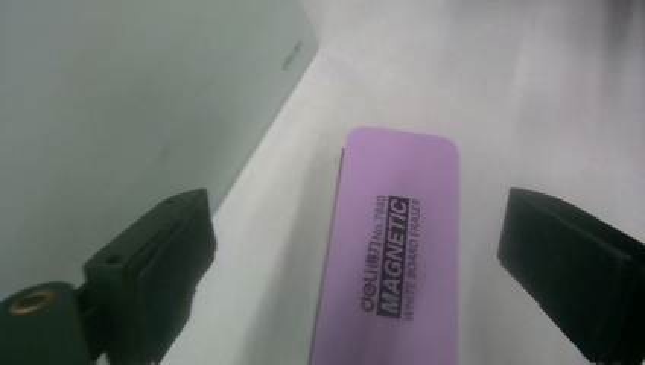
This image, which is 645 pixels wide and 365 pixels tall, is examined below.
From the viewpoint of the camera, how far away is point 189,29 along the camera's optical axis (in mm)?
129

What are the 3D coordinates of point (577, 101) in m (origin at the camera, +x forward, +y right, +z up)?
(0.189, 0.147, 0.047)

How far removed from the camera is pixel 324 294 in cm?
12.2

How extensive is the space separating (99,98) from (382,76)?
0.144m

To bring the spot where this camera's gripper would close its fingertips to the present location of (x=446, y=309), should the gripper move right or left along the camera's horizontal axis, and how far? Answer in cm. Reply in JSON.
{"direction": "right", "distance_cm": 3.6}

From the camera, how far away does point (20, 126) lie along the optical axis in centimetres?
9.2

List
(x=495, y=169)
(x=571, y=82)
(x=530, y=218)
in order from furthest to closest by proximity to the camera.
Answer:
(x=571, y=82)
(x=495, y=169)
(x=530, y=218)

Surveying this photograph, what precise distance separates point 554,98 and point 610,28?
0.074m

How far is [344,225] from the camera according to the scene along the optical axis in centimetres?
13.2

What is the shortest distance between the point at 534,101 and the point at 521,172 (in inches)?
1.93

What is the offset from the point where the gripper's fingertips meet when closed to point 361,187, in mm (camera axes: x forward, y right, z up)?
(24, 6, 5)

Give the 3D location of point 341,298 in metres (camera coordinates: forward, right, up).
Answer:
(0.121, 0.007, -0.043)

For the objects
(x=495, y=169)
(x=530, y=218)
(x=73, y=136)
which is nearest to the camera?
(x=530, y=218)

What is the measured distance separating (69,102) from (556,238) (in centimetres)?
13.8

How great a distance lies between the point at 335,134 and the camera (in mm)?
180

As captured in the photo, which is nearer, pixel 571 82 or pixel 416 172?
pixel 416 172

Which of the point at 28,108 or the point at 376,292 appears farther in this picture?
the point at 376,292

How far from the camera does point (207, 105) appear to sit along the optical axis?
14.4cm

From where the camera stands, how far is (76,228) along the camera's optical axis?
0.364 feet

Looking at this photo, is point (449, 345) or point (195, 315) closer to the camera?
point (449, 345)

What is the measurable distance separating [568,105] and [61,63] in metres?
0.236

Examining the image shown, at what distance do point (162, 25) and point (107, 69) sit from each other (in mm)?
26

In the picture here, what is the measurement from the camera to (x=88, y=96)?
105mm

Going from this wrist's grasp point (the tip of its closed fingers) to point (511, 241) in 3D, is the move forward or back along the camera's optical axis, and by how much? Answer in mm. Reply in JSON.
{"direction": "back", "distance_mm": 26}

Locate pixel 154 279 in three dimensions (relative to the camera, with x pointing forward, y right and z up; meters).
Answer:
(0.064, -0.033, -0.019)

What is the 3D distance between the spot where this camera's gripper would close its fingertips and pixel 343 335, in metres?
0.047

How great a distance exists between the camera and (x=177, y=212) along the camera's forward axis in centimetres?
7.8
